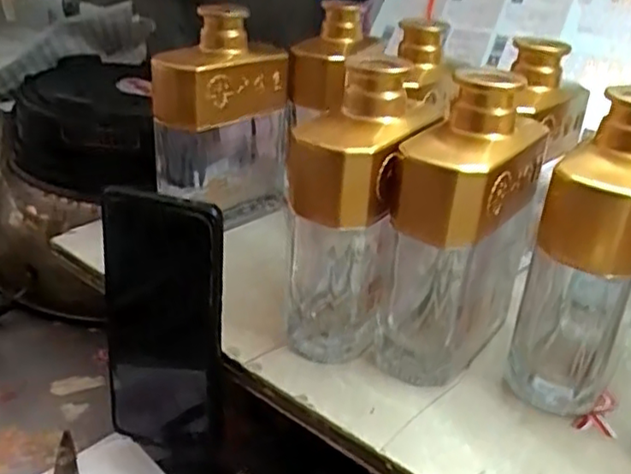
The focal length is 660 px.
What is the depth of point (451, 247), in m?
0.35
